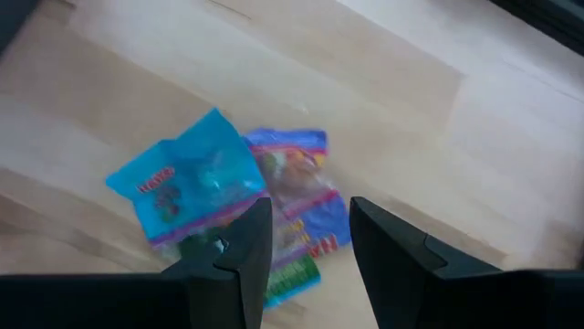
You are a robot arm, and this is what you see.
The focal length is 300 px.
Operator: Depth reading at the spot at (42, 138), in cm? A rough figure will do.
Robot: 15cm
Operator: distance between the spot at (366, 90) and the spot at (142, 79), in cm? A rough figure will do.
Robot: 12cm
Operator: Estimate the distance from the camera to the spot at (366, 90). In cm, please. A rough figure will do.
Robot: 17cm
